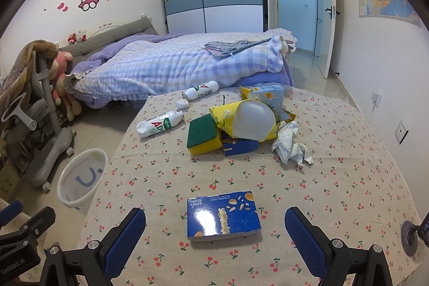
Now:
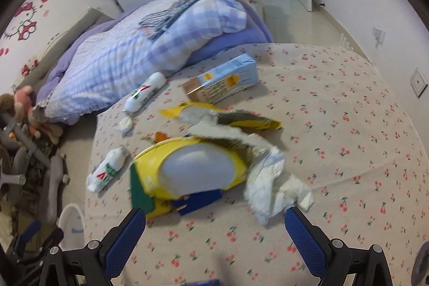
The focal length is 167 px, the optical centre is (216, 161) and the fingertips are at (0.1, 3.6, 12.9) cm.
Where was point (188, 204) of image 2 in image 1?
[233, 148]
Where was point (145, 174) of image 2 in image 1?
[222, 110]
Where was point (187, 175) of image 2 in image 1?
[251, 116]
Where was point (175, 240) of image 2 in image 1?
[217, 171]
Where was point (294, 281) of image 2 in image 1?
[307, 207]
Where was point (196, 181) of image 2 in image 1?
[250, 126]
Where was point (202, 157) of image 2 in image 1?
[261, 109]
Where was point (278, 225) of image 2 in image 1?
[292, 170]
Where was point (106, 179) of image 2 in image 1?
[159, 128]
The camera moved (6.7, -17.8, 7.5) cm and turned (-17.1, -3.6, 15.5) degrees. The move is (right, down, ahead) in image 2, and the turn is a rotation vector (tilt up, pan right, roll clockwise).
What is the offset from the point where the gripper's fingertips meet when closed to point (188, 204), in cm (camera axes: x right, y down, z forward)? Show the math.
Same point in image 1: (233, 148)
Lens distortion: small
Without the rotation = (233, 148) rotated by (17.1, 3.6, -15.5) degrees = (234, 89)
Disparity in y = 89 − 204 = -115 px
Pixels from centre = 89 − 161 = -72 px
Depth = (focal length × move down − pixels from centre × move ahead) ÷ disparity = (167 × (-17.8) − (-72) × 7.5) ÷ (-115) = (-2972.6 − (-540)) ÷ (-115) = -2432.6 ÷ (-115) = 21.2 cm
Right of the camera ≈ -3.7 cm
Down from the camera ≈ 5.6 cm
From the fingertips = (right, down, depth) − fingertips = (-3.7, 5.6, 21.2) − (0.1, 3.6, 12.9) = (-3.8, 2.0, 8.3) cm
If I closed now, would that point be between the fingertips? no
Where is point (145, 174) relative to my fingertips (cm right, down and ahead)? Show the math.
Same point in image 1: (222, 110)
Lens distortion: small
Without the rotation = (222, 110) rotated by (17.1, 3.6, -15.5) degrees = (211, 47)
Disparity in y = 47 − 174 = -127 px
Pixels from centre = 47 − 161 = -114 px
Depth = (focal length × move down − pixels from centre × move ahead) ÷ disparity = (167 × (-17.8) − (-114) × 7.5) ÷ (-127) = (-2972.6 − (-855)) ÷ (-127) = -2117.6 ÷ (-127) = 16.7 cm
Right of the camera ≈ -7.6 cm
Down from the camera ≈ 1.4 cm
From the fingertips = (right, down, depth) − fingertips = (-7.6, 1.4, 16.7) − (0.1, 3.6, 12.9) = (-7.7, -2.2, 3.8) cm
If I closed now, would that point be between the fingertips? no
